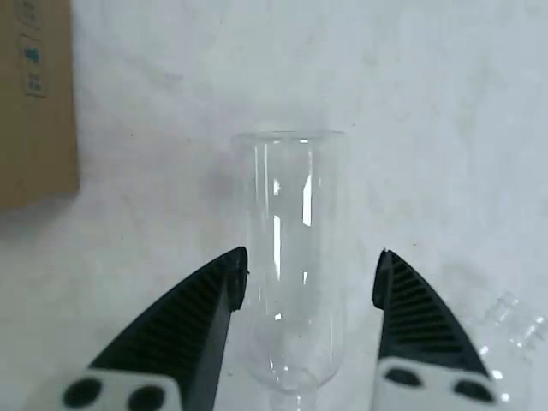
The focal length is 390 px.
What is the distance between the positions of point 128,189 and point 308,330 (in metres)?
0.120

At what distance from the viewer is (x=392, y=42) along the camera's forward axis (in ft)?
0.588

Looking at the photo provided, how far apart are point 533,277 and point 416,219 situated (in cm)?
6.5

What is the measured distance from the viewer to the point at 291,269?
7.95 inches

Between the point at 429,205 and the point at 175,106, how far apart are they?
0.442ft

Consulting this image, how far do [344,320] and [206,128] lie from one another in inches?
4.86

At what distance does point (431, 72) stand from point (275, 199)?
0.095m

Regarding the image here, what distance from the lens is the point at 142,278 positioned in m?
0.204

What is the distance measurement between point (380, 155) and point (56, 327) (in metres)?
0.194

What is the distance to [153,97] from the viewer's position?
189 mm

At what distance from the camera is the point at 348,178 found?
19.4 centimetres

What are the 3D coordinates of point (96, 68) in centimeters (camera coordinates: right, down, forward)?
(-9.0, -6.7, 18.7)

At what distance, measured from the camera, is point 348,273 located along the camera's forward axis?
202 millimetres

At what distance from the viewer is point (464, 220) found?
0.192 meters

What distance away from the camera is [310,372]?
0.695 ft

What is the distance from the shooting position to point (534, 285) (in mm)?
196

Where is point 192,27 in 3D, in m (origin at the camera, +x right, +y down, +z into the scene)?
(-0.043, -0.084, 0.184)

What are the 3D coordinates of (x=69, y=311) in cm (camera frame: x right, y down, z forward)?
(-11.4, 5.6, 20.8)
